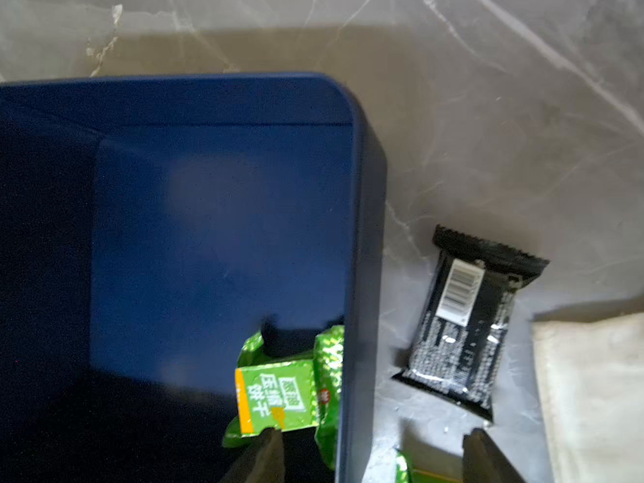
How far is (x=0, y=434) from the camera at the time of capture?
18.7cm

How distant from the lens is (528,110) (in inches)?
6.10

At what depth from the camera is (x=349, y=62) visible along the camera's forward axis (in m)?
0.18

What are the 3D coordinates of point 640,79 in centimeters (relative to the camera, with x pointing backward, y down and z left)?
(-14.0, -7.2, -15.1)

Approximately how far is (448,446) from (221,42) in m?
0.25

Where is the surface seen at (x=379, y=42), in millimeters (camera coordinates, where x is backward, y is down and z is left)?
(-179, -99, -32)

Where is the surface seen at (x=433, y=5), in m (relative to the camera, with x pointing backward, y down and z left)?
(-0.171, -0.115, -0.059)

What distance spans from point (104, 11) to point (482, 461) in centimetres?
30.1

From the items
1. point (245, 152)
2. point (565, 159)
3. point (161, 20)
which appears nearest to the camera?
point (565, 159)

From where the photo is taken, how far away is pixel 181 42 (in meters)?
0.22

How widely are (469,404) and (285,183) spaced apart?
0.476ft

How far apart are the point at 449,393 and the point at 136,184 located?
0.21 m

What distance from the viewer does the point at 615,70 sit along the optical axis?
0.14 meters

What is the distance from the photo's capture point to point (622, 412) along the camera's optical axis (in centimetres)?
13.1

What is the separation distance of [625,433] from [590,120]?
0.458 ft

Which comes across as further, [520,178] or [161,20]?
[161,20]

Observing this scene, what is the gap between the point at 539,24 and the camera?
15.5cm

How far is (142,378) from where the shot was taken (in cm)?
21.8

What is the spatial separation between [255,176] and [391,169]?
7.8cm

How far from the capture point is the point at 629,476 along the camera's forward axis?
0.428 ft

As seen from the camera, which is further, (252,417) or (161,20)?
(161,20)

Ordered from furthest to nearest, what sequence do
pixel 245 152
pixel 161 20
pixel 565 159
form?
pixel 161 20 → pixel 245 152 → pixel 565 159
